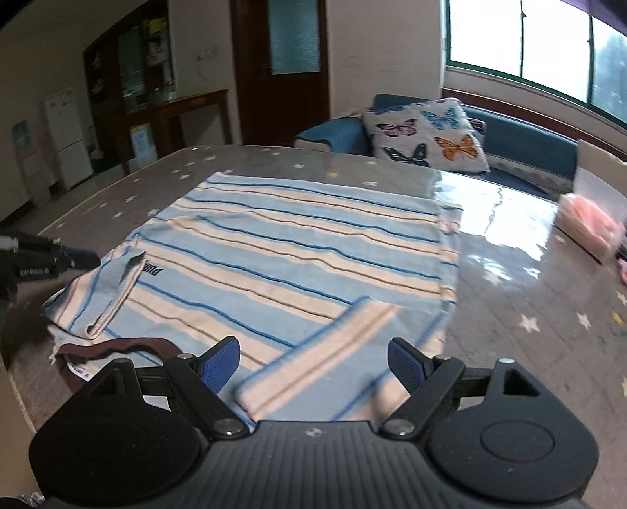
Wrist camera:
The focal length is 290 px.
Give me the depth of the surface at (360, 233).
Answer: Close to 34.6 cm.
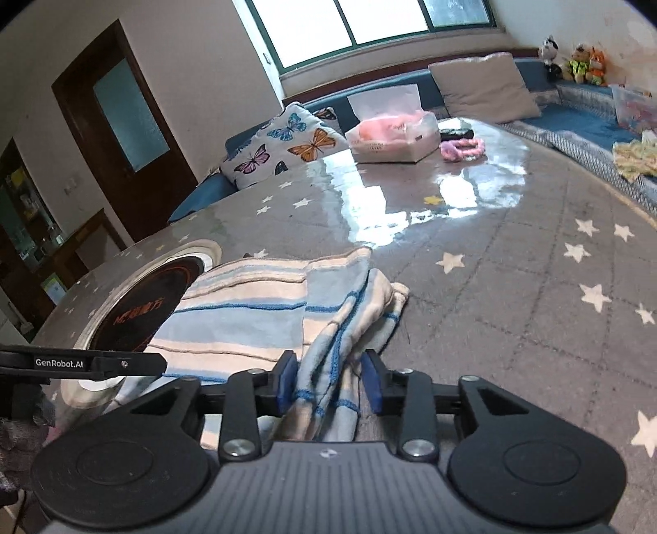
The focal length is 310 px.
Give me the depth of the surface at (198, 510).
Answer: Close to 3.9 cm.
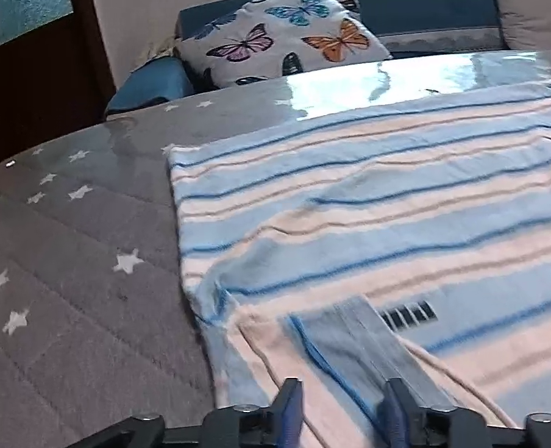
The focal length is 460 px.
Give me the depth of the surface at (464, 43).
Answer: Close to 187.0 cm.
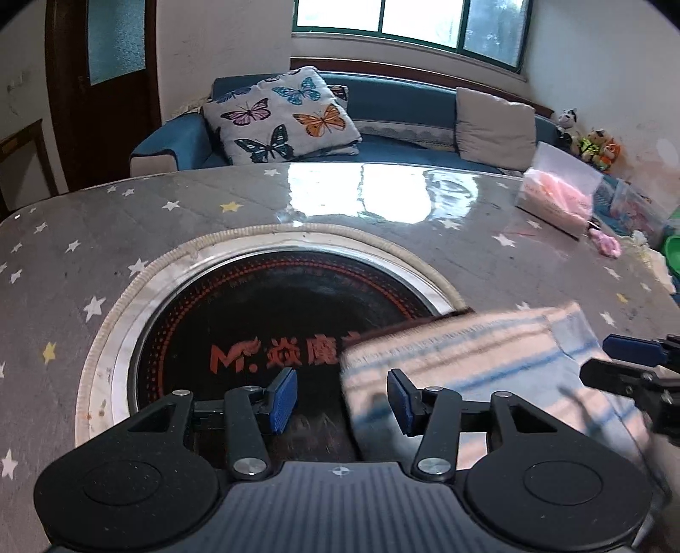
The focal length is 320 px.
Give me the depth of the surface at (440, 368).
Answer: Close to 18.6 cm.
